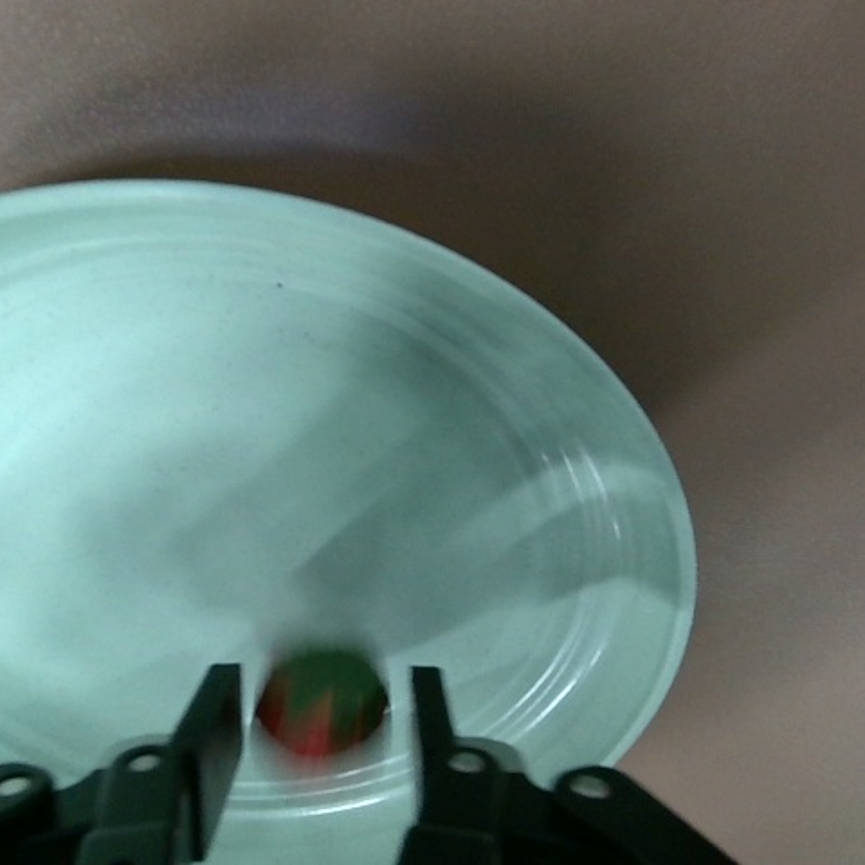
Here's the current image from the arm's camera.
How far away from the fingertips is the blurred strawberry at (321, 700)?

1.8 cm.

